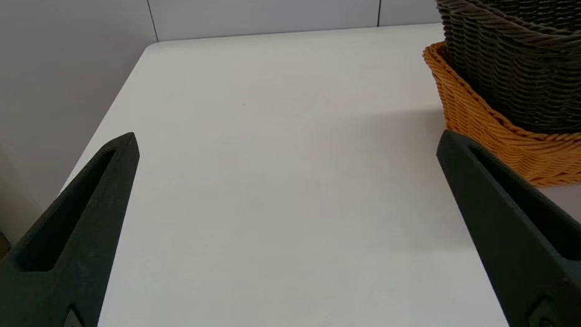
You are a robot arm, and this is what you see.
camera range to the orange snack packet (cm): not in this picture
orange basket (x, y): (x=544, y=144)
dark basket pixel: (x=557, y=50)
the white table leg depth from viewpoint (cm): no white table leg in view
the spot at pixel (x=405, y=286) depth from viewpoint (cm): 32
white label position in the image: not in frame
